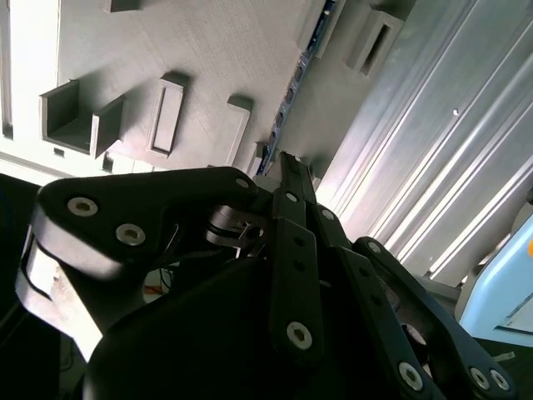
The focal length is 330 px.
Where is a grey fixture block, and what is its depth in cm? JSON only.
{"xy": [172, 83], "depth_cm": 21.9}
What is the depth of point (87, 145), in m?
0.226
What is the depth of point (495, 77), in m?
0.227
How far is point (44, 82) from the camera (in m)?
0.239
